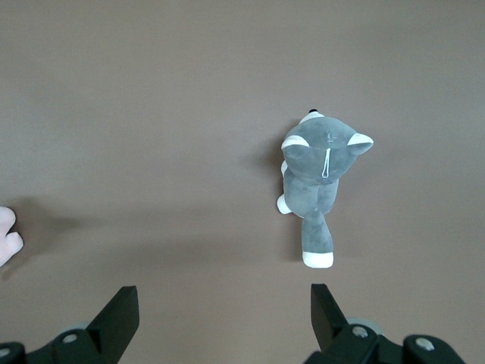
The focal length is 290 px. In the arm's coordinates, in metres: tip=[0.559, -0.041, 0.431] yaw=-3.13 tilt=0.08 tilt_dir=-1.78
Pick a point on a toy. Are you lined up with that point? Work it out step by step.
Toy: pixel (322, 147)
Where the gripper would land: (233, 204)
Error right in the picture ≈ 0.136 m
Error up in the picture ≈ 0.101 m
Picture right, in the arm's axes = (cos(yaw), sin(yaw)) = (cos(-3.13), sin(-3.13)) = (-1.000, -0.012)
Picture up, in the arm's axes = (-sin(yaw), cos(yaw)) = (0.012, -1.000)
Move = error right * picture right + error up * picture up = 0.136 * (-1.000, -0.012) + 0.101 * (0.012, -1.000) = (-0.135, -0.103) m
Target = tip + move = (0.559, -0.041) + (-0.135, -0.103) = (0.424, -0.144) m
Length of the move = sqrt((-0.135)^2 + (-0.103)^2) = 0.170 m
Lined up (within 0.02 m)? 0.170 >= 0.02, so no
